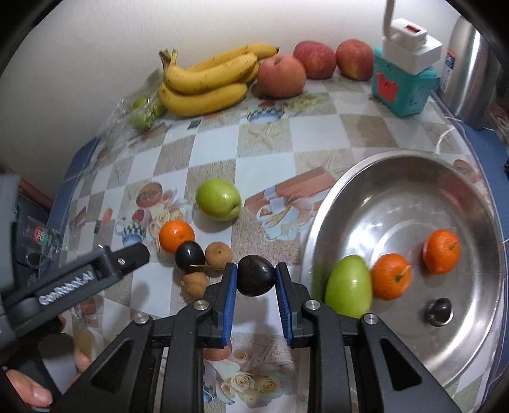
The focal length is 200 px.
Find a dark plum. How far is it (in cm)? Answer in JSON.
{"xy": [256, 276], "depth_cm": 12.0}
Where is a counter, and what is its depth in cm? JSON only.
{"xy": [264, 139], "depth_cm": 22.8}
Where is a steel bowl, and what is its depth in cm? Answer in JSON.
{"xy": [375, 172], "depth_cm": 15.1}
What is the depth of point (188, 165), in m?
0.246
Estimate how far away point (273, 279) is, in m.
0.121
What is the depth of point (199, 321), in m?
0.071
